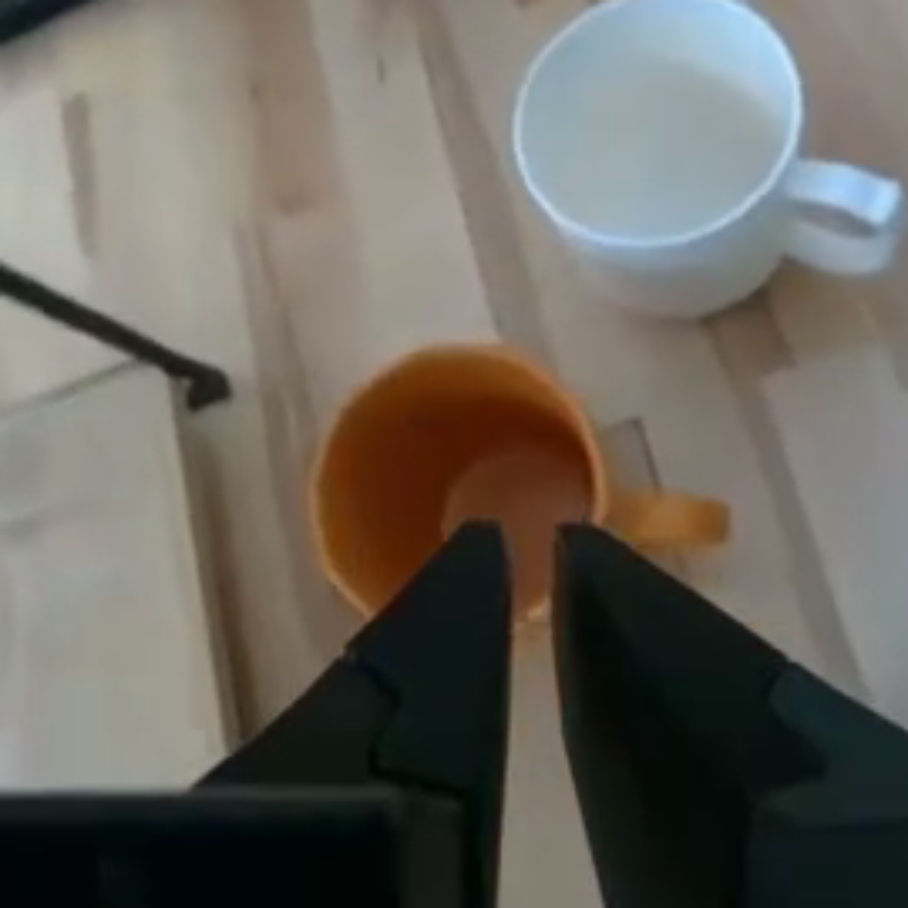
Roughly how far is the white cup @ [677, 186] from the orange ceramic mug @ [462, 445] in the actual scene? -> 11.3 cm
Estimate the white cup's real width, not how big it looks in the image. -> 8.2 cm
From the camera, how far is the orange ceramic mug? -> 37.7 cm
